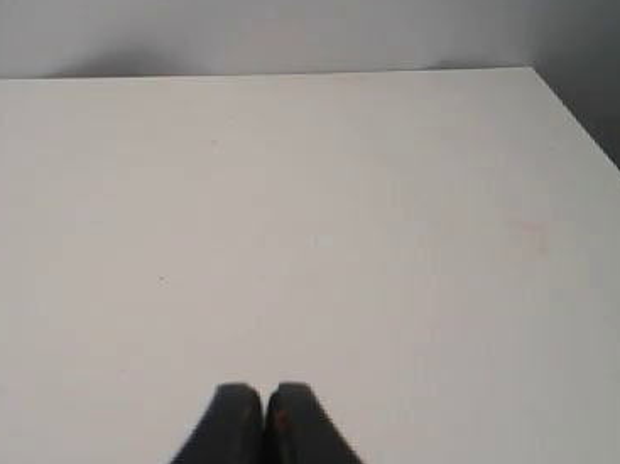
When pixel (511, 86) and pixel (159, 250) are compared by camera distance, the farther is pixel (511, 86).
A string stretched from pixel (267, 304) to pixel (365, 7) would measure 354 millimetres.
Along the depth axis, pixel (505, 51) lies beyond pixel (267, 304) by 293 millimetres.
